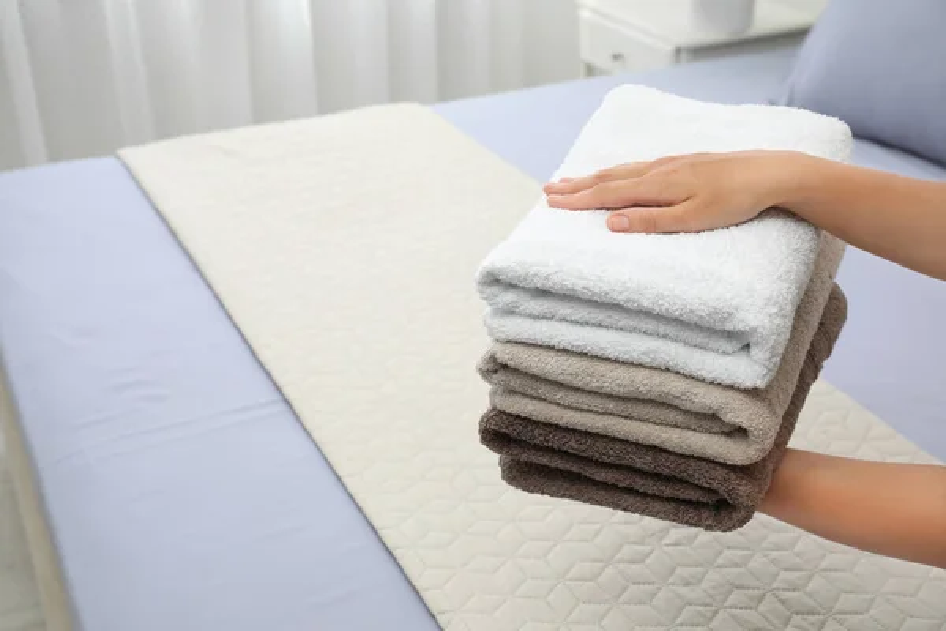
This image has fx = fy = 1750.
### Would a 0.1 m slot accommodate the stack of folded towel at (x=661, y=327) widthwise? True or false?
false

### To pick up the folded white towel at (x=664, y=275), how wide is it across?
0.22 m

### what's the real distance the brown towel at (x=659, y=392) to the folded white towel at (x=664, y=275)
0.09 m

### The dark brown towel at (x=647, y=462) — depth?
1.31 m

